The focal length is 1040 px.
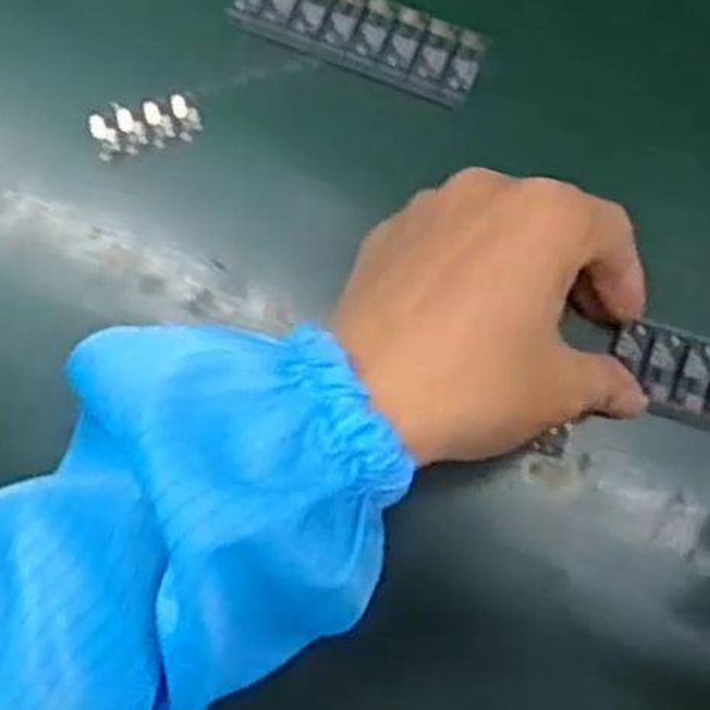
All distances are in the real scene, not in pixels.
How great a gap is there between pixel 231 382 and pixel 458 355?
0.060m

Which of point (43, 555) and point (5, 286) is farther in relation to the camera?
point (5, 286)

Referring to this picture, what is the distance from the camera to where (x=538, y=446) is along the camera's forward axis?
35.1 centimetres

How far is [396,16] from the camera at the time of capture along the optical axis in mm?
385

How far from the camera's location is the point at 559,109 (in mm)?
431

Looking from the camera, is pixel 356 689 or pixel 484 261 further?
pixel 356 689

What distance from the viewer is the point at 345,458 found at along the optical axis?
0.864 ft

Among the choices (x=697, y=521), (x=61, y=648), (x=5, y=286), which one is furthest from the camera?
(x=5, y=286)

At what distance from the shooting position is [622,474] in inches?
13.54

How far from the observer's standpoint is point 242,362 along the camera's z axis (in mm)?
271

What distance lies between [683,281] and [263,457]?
214mm

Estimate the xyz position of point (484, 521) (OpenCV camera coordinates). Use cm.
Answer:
(4.5, 5.7, 35.1)

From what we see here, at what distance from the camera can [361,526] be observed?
263 millimetres

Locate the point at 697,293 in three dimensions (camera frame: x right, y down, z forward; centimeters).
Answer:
(13.3, -2.4, 39.5)

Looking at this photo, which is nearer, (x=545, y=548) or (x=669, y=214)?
(x=545, y=548)

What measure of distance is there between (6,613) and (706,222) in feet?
0.930

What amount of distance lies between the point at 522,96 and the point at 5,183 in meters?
0.207

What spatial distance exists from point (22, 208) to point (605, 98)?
0.756 ft

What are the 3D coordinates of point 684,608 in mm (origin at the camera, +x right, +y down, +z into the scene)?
(116, 89, 353)

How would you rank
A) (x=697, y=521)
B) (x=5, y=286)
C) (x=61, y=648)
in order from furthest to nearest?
(x=5, y=286)
(x=697, y=521)
(x=61, y=648)

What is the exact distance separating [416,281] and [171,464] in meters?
0.085

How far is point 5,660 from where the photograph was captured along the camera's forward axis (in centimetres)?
26.3

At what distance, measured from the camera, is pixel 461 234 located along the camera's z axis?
0.287 metres
